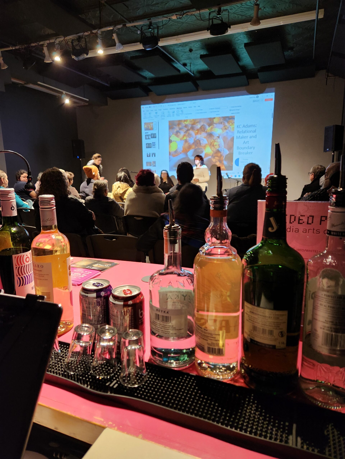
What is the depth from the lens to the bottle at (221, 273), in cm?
51.4
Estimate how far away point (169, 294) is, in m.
0.505
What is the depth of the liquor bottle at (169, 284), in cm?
54.5
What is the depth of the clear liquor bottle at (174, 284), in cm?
54.5
